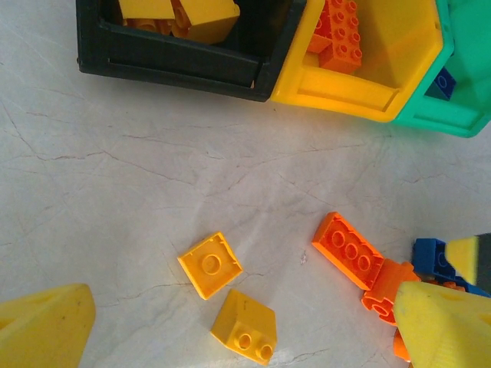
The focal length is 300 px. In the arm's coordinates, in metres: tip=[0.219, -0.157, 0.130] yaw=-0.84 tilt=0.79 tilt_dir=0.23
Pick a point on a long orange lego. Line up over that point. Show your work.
Long orange lego: pixel (349, 249)
Where the gripper would land: (165, 274)
Error right in the picture ~ 0.146 m
Error up in the picture ~ 0.015 m
Picture right, in the arm's axes = (cos(yaw), sin(yaw)) = (cos(-0.84), sin(-0.84)) = (0.667, -0.745)
Picture up, in the arm's axes = (-sin(yaw), cos(yaw)) = (0.745, 0.667)
Move = error right * picture right + error up * picture up = 0.146 * (0.667, -0.745) + 0.015 * (0.745, 0.667) = (0.109, -0.099) m
New position = tip + move = (0.219, -0.157) + (0.109, -0.099) = (0.328, -0.256) m
Distance to move = sqrt(0.109**2 + (-0.099)**2) = 0.147 m
Lined up before moving (within 0.02 m)? 0.147 >= 0.02, so no
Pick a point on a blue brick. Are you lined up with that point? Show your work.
Blue brick: pixel (443, 80)
Where the gripper would land: (165, 274)
Error right in the picture ~ 0.272 m
Error up in the picture ~ 0.188 m
Picture right, in the arm's axes = (cos(yaw), sin(yaw)) = (cos(-0.84), sin(-0.84)) = (0.667, -0.745)
Picture up, in the arm's axes = (-sin(yaw), cos(yaw)) = (0.745, 0.667)
Move = error right * picture right + error up * picture up = 0.272 * (0.667, -0.745) + 0.188 * (0.745, 0.667) = (0.321, -0.077) m
New position = tip + move = (0.219, -0.157) + (0.321, -0.077) = (0.540, -0.234) m
Distance to move = sqrt(0.321**2 + (-0.077)**2) = 0.330 m
Lined up (within 0.02 m)? 0.330 >= 0.02, so no
